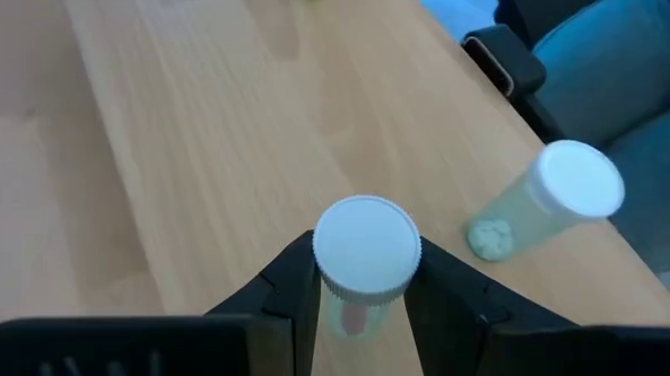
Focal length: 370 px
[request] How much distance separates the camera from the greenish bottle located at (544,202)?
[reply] approx. 11.2 cm
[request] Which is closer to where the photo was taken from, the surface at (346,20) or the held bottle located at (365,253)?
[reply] the held bottle located at (365,253)
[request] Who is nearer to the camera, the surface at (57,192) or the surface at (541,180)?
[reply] the surface at (541,180)
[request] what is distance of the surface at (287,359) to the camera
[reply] approx. 6.1 cm
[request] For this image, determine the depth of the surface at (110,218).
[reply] approx. 20.2 cm
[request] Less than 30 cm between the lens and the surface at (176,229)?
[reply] yes
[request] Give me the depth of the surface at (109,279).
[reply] approx. 18.8 cm
